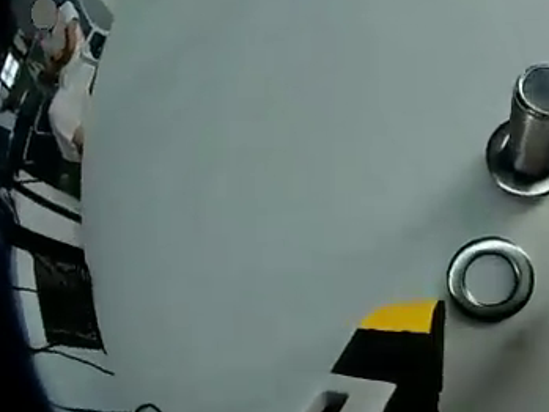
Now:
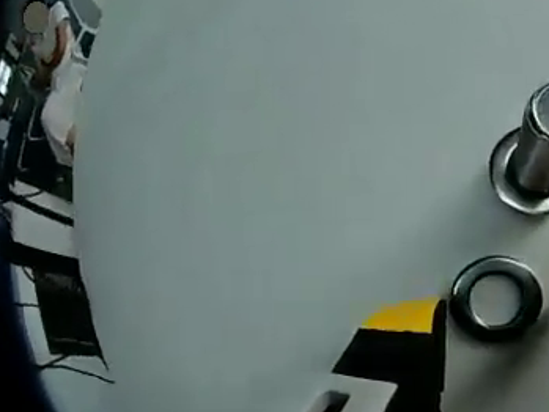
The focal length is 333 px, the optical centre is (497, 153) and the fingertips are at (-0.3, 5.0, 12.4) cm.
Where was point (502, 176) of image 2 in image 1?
[498, 163]
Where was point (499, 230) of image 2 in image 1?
[494, 212]
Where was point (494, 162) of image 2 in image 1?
[490, 150]
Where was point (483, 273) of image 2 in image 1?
[478, 254]
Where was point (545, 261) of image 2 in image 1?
[538, 244]
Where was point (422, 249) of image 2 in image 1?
[421, 231]
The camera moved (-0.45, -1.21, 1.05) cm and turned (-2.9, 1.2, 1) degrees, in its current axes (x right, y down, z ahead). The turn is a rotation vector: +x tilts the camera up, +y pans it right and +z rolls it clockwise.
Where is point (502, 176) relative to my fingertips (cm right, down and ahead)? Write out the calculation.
In image 1: (498, 163)
Lens distortion: small
Corrected for the turn = (498, 163) rotated by (2.9, -1.2, -1) degrees = (491, 146)
Shift in y = 146 - 176 = -30 px
Pixels from centre = 146 - 153 = -7 px
Depth = (focal length · move down - pixels from centre · move ahead) / shift = (333 · (-1.21) - (-7) · 1.05) / (-30) = (-402.93 - (-7.35)) / (-30) = -395.58 / (-30) = 13.2 cm
Right of the camera = (x - centre x) · depth / focal length = (502 - 497) · 13.2 / 333 = 0.2 cm
Down from the camera = (y - centre y) · depth / focal length = (176 - 153) · 13.2 / 333 = 0.9 cm
From the fingertips = (right, down, depth) - fingertips = (0.2, 0.9, 13.2) - (-0.3, 5.0, 12.4) = (0.5, -4.1, 0.8) cm
Between the fingers? no
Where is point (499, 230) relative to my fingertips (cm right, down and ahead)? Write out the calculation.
In image 1: (494, 212)
Lens distortion: small
Corrected for the turn = (494, 212) rotated by (2.9, -1.2, -1) degrees = (488, 195)
Shift in y = 195 - 230 = -35 px
Pixels from centre = 195 - 153 = 42 px
Depth = (focal length · move down - pixels from centre · move ahead) / shift = (333 · (-1.21) - 42 · 1.05) / (-35) = (-402.93 - 44.1) / (-35) = -447.03 / (-35) = 12.8 cm
Right of the camera = (x - centre x) · depth / focal length = (499 - 497) · 12.8 / 333 = 0.1 cm
Down from the camera = (y - centre y) · depth / focal length = (230 - 153) · 12.8 / 333 = 3.0 cm
From the fingertips = (right, down, depth) - fingertips = (0.1, 3.0, 12.8) - (-0.3, 5.0, 12.4) = (0.4, -2.0, 0.4) cm
Between the fingers? no
